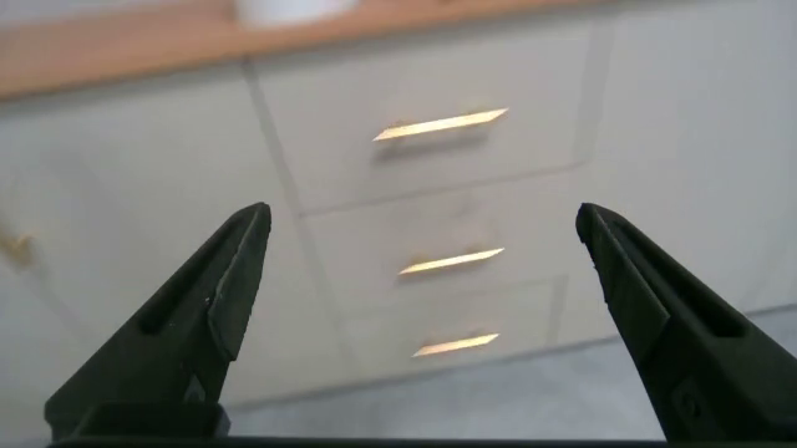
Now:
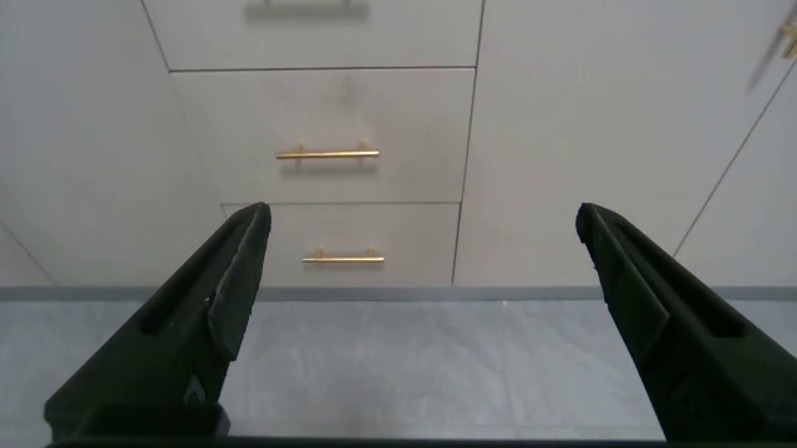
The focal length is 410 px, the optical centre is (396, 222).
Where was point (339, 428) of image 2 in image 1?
out of view
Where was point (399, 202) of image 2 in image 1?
[507, 286]
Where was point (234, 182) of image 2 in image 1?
[356, 297]
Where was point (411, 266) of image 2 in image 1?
[512, 337]
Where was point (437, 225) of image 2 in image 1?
[540, 298]
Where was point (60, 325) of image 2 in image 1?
out of view
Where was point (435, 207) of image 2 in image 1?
[539, 283]
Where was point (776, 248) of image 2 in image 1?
out of view
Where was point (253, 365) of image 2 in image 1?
out of view
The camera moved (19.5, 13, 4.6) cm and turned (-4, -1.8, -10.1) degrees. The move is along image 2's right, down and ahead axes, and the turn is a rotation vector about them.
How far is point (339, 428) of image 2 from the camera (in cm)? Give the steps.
Match in image 1: out of view, so can't triangulate
Depth by eye ≈ 71.0 cm
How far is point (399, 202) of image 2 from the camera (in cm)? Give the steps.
Match in image 1: (507, 286)
Lens distortion: small
Without the rotation = (507, 286) rotated by (4, 1.8, 10.1) degrees = (509, 277)
Shift in x = 509 - 399 = 110 px
Pixels from centre = 509 - 396 = 113 px
Depth = (focal length * move right - pixels from centre * move ahead) / shift = (410 * 19.5 - 113 * 4.6) / 110 = (7995 - 519.8) / 110 = 7475.2 / 110 = 68.0 cm
